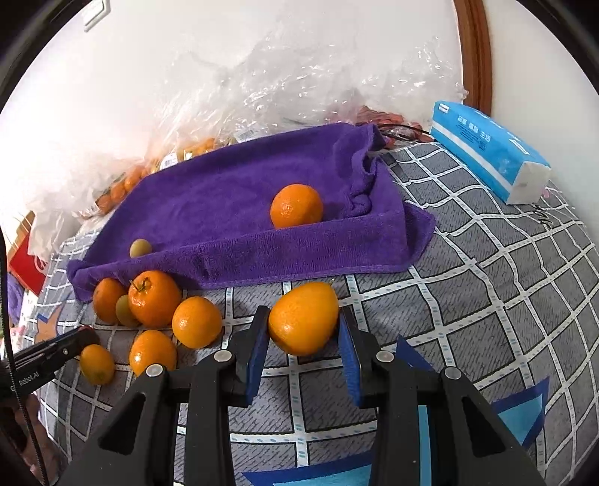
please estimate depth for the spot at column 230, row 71 around 0.288 m
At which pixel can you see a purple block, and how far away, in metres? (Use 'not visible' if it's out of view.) not visible
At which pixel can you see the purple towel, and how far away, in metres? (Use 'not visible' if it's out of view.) column 232, row 209, 0.225 m
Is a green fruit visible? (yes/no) yes
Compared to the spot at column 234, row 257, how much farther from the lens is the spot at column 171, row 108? around 0.154 m
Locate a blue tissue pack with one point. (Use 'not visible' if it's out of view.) column 490, row 153
